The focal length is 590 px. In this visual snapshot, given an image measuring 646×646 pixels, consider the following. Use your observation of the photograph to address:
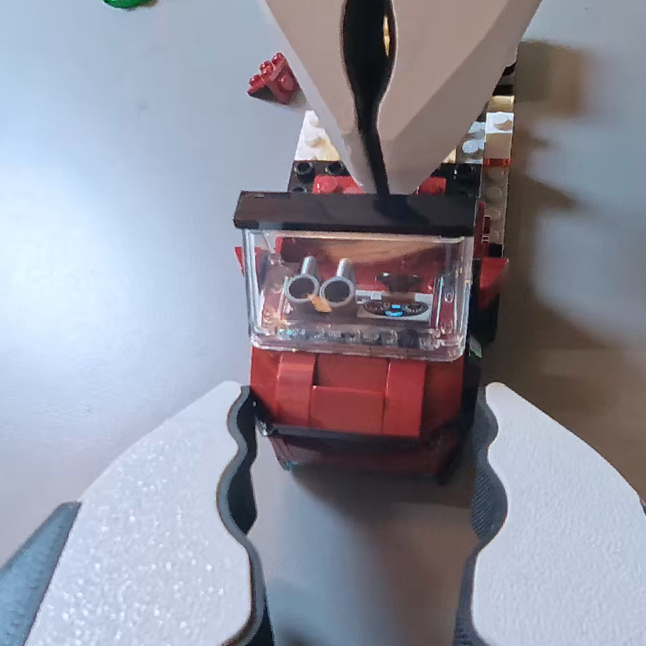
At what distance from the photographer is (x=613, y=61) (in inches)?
8.83

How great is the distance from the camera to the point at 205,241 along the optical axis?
21.2cm

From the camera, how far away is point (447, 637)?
0.415 feet

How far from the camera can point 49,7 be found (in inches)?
12.16

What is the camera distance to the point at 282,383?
0.13 m

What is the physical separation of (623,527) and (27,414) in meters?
0.17

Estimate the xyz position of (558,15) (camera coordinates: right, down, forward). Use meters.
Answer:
(0.091, -0.111, 0.243)

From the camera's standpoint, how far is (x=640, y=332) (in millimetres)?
163

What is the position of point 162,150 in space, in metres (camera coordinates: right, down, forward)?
(-0.057, -0.059, 0.241)

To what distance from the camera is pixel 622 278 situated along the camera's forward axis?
17.3 centimetres

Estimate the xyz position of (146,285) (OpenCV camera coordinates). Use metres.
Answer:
(-0.057, -0.009, 0.206)

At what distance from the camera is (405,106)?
0.12 meters

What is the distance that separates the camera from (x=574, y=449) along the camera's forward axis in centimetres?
9.9
